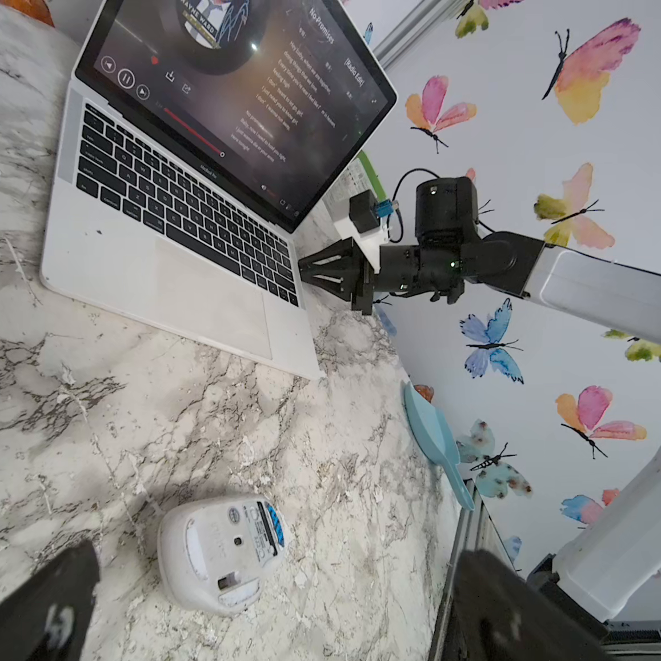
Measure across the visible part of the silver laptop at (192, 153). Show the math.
Real size ≈ 30.5 cm
Edges: (63, 118), (325, 189)
Apparent size = √((325 − 63)² + (189 − 118)²) = 271 px
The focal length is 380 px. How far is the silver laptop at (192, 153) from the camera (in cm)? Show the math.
Distance = focal length × real size ÷ apparent size = 380 × 30.5 ÷ 271 = 42.8 cm
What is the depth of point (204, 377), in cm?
33.2
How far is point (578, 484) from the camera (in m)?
0.67
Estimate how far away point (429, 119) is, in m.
0.67
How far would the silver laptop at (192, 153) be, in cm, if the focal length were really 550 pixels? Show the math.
Distance = focal length × real size ÷ apparent size = 550 × 30.5 ÷ 271 = 61.9 cm
